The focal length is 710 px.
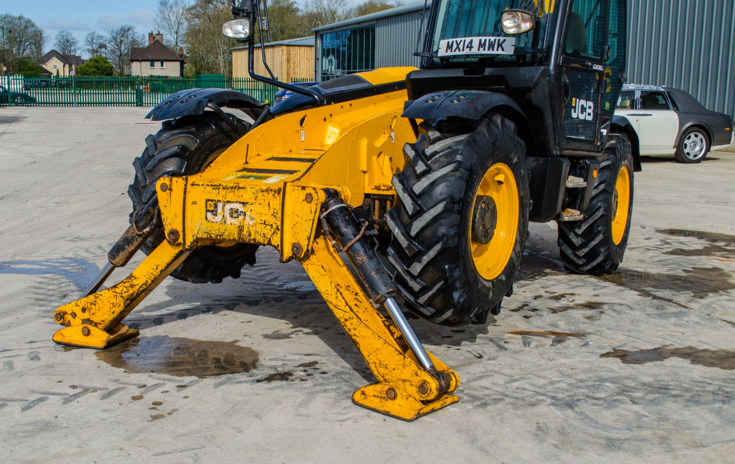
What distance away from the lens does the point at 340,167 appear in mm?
4562

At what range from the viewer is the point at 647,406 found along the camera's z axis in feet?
12.3

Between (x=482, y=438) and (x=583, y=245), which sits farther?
(x=583, y=245)

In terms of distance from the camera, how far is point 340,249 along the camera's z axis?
394 centimetres

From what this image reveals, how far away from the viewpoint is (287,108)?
5.23 meters

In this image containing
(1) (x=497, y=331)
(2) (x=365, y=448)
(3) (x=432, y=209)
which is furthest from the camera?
(1) (x=497, y=331)

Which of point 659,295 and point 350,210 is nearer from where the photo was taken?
point 350,210

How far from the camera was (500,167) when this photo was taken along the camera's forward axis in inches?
181

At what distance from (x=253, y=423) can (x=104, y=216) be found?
6238 millimetres

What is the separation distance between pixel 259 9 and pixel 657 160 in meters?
15.2

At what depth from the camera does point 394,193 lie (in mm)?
4863

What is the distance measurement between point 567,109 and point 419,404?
9.70 ft

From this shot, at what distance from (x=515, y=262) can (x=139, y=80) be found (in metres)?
38.6

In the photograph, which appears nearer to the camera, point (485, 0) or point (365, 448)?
point (365, 448)

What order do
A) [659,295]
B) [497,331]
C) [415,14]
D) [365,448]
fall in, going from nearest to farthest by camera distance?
[365,448], [497,331], [659,295], [415,14]

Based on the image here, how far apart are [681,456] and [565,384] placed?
2.87 ft

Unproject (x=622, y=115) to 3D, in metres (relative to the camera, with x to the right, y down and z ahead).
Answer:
(5.68, -2.61, 15.93)

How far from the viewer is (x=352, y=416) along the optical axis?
359 centimetres

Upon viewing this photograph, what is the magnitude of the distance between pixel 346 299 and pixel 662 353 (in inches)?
85.9

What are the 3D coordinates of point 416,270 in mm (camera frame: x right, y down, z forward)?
(272, 215, 3984)

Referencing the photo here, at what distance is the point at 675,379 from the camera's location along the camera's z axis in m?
4.13

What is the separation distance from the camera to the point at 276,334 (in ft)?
15.9

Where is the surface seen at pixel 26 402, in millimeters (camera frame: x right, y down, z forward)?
(-1767, 881, 3697)
